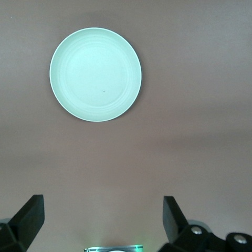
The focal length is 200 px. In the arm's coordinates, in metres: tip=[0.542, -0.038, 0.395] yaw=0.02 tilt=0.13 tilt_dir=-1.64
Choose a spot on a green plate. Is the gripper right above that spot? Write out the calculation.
Green plate: pixel (95, 75)
Where the gripper would land: (114, 114)
Error right in the image ≈ -0.048 m
Error up in the image ≈ 0.100 m
Image right, in the arm's axes = (cos(yaw), sin(yaw)) = (cos(0.02), sin(0.02)) = (1.000, 0.020)
Image up, in the arm's axes = (-sin(yaw), cos(yaw)) = (-0.020, 1.000)
Move = error right × image right + error up × image up = -0.048 × (1.000, 0.020) + 0.100 × (-0.020, 1.000) = (-0.050, 0.099) m
New position = tip + move = (0.542, -0.038) + (-0.050, 0.099) = (0.492, 0.061) m
Distance to move = √((-0.050)² + 0.099²) = 0.111 m
Lined up (within 0.02 m)? 0.111 ≥ 0.02, so no
